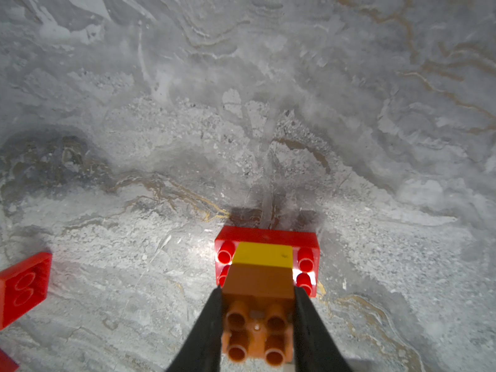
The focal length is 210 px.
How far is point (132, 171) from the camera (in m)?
0.143
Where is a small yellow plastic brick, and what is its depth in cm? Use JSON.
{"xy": [254, 253], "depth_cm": 10.8}
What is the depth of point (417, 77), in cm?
11.2
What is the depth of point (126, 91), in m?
0.132
